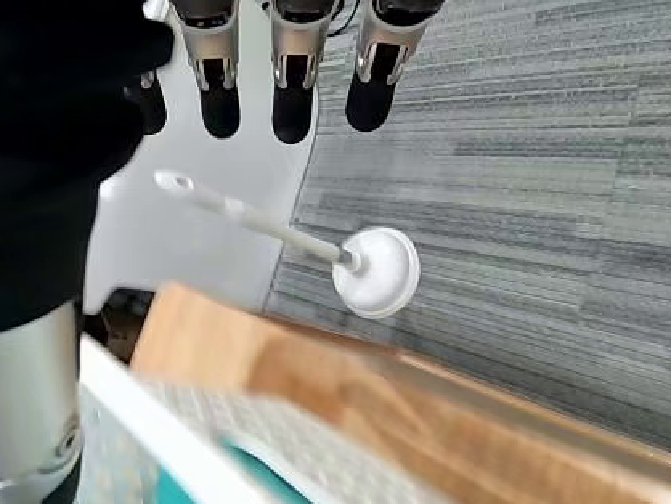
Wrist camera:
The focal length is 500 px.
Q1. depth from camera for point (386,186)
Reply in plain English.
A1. The range from the camera to point (386,186) is 89.4 cm.

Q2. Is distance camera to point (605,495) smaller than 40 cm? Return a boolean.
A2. true

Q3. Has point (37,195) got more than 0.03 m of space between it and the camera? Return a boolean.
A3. true

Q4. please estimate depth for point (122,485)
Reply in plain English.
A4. Seen from the camera, point (122,485) lies at a depth of 22.9 cm.

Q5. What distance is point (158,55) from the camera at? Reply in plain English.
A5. The distance between the lens and point (158,55) is 6.9 cm.

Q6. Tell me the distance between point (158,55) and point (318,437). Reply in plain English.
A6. Straight-line distance, point (158,55) to point (318,437): 27.1 cm.

